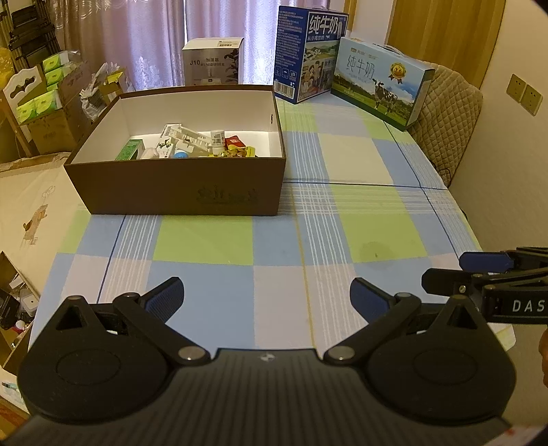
(1) How far away from the viewer does the dark brown open cardboard box at column 178, row 192 sit?
Solution: 35.8 centimetres.
(2) Estimate the camera's range to point column 125, row 270.
Solution: 32.6 centimetres.
(3) How far back from the lens is the white humidifier carton at column 212, row 62?
Solution: 50.3 centimetres.
(4) what depth is the tall dark blue milk carton at column 308, row 51 at
Solution: 56.8 centimetres.
(5) Please report the distance between the lens and point column 344, row 225.
Solution: 41.0 centimetres.
